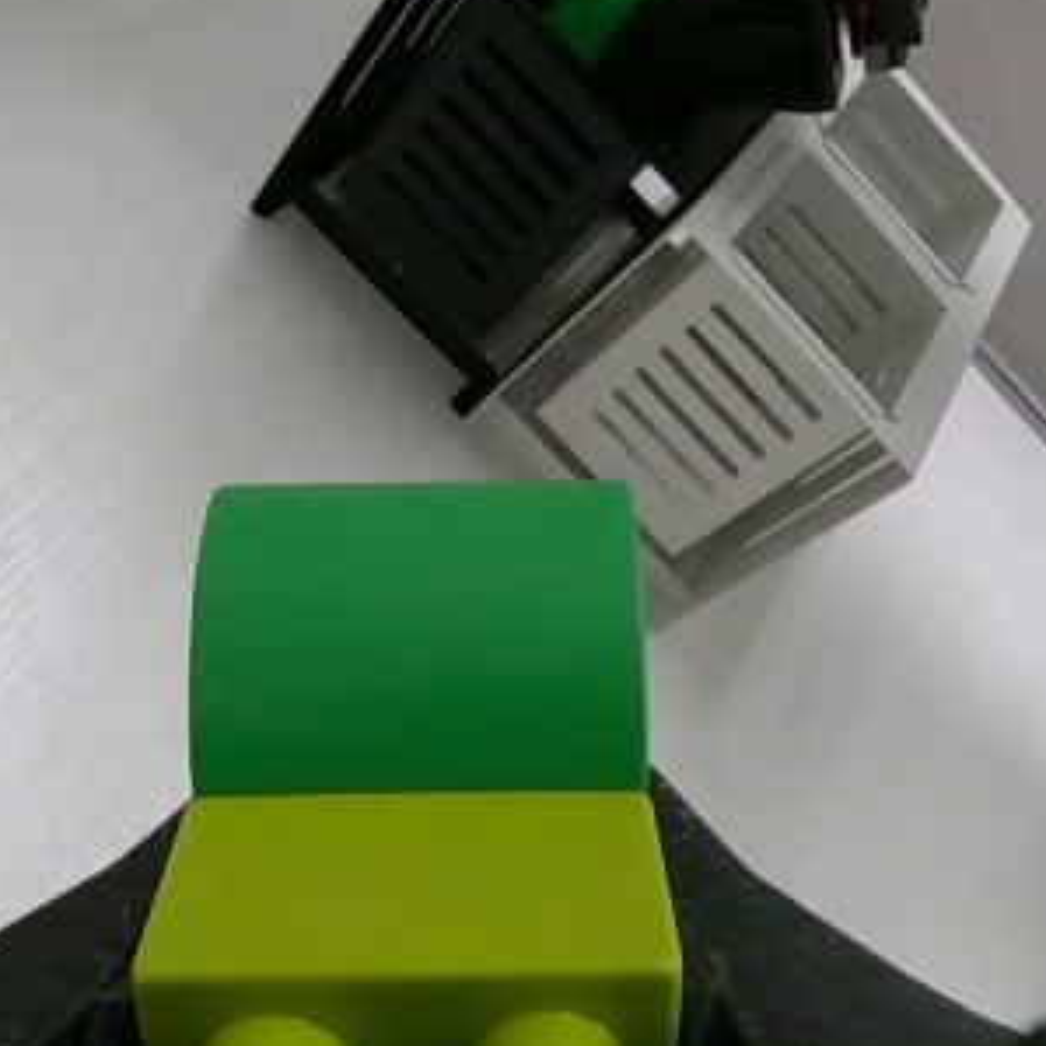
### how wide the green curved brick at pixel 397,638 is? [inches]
1.2

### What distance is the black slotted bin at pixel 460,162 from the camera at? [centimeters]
45.1

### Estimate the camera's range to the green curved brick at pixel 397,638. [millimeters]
93

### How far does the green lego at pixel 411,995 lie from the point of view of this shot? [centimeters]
7.6

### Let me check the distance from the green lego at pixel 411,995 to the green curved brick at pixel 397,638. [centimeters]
2.6

